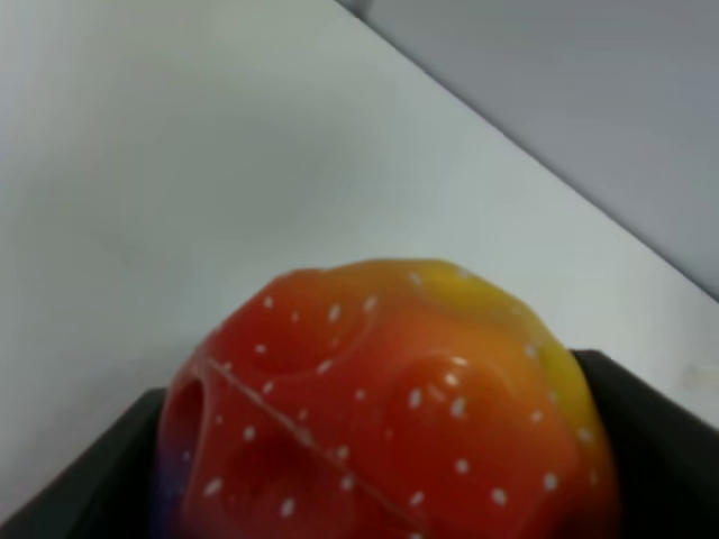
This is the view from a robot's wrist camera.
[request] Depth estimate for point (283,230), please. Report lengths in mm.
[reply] 256
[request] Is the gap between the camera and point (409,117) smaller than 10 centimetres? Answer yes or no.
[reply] No.
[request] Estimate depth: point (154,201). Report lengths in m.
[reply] 0.24
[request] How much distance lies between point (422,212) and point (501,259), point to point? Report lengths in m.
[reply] 0.04
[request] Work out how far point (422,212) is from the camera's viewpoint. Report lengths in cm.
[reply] 28
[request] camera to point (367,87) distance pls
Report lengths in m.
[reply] 0.29
